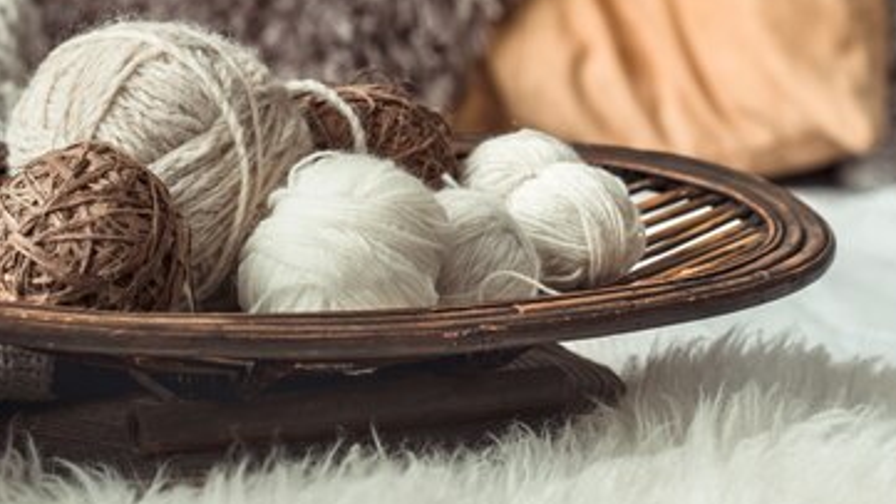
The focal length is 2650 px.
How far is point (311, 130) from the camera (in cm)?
103.0
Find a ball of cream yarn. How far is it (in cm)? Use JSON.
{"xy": [172, 125], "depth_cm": 96.7}
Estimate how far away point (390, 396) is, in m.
0.931
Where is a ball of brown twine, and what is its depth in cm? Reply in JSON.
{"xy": [83, 234], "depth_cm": 89.0}
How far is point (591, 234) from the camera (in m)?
0.977
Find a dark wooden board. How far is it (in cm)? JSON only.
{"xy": [313, 415], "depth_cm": 91.9}
